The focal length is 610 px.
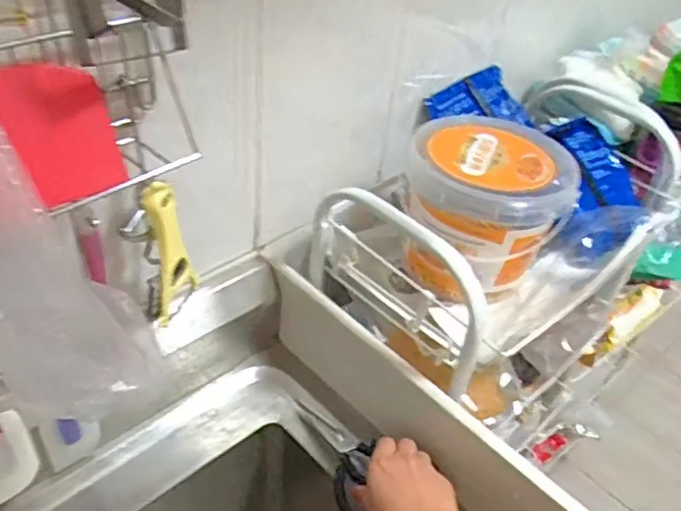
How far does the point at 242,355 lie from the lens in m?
0.749

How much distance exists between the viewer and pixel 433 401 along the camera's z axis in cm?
58.1

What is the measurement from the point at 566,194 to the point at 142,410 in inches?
19.64

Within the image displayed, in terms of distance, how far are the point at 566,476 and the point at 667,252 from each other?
31.81 inches

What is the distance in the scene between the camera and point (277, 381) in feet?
2.279

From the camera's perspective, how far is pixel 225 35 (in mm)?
538

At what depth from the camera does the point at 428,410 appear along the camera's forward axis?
593mm

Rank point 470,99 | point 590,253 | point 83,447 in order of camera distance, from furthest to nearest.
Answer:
point 470,99 → point 590,253 → point 83,447

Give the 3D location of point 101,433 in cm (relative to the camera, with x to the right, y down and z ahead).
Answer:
(-24.3, 18.2, 60.8)

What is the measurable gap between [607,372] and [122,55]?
52.18 inches

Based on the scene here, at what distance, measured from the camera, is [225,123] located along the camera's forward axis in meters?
0.596

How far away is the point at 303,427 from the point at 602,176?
480 mm

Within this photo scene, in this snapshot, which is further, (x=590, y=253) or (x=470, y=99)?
(x=470, y=99)

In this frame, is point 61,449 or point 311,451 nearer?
point 61,449

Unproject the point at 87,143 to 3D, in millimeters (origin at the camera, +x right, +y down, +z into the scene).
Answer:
(-181, -80, 426)

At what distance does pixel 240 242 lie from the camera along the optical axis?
26.73 inches

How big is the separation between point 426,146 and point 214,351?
0.323 meters

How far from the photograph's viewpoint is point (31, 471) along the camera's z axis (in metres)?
0.543

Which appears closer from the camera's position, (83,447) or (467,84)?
(83,447)

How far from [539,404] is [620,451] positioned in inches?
26.35

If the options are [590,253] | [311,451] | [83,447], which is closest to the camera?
[83,447]

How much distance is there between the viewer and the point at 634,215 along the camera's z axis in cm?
66.6

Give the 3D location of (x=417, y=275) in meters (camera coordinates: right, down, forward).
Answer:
(0.087, 0.023, 0.707)
